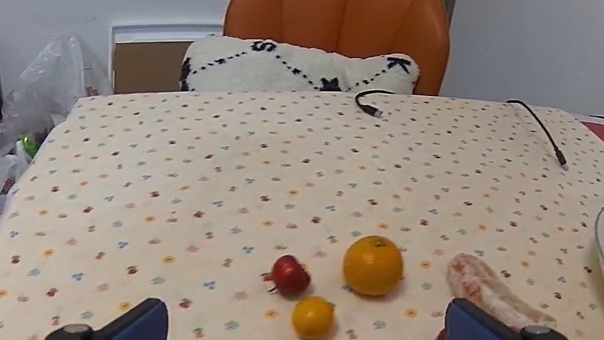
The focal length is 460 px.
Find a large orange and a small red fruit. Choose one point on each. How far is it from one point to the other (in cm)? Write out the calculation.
Large orange: pixel (373, 265), depth ≈ 27.6 cm
Small red fruit: pixel (289, 274), depth ≈ 27.2 cm
Gap across the image ≈ 5.2 cm
Depth gap = 27.6 - 27.2 = 0.4 cm
Total distance = √(gap across the image² + depth gap²) = √(5.2² + 0.4²) = 5.2 cm
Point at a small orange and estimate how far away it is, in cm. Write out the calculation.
Position in the image: (312, 318)
Edge pixels: (291, 318), (334, 318)
Size in pixels = 334 - 291 = 43 px
Real size ≈ 2.4 cm
Depth = focal length · real size / size in pixels = 460 · 2.4 / 43 = 25.7 cm
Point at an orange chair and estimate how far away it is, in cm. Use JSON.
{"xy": [338, 16], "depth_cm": 95.4}
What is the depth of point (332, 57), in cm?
89.9
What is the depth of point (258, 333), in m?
0.256
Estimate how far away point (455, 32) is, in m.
1.777
